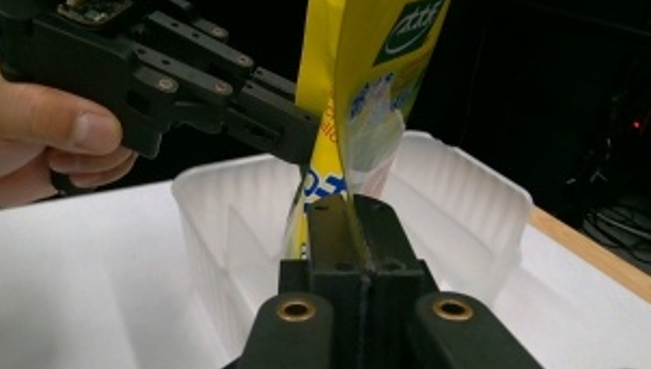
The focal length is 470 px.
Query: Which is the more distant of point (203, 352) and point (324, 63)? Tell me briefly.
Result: Point (203, 352) lies farther out.
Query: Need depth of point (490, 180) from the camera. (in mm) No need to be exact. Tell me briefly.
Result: The depth is 373 millimetres.
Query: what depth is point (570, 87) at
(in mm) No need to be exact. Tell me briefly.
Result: About 1451 millimetres from the camera.
